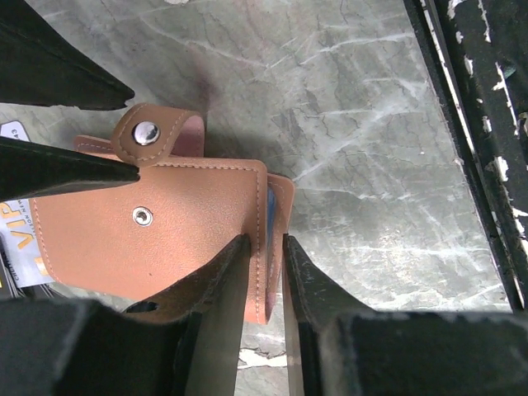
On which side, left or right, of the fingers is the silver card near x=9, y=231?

Left, I think.

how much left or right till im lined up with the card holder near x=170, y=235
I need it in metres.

0.040 m left, approximately.

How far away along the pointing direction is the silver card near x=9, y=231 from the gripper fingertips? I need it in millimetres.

25 mm more.

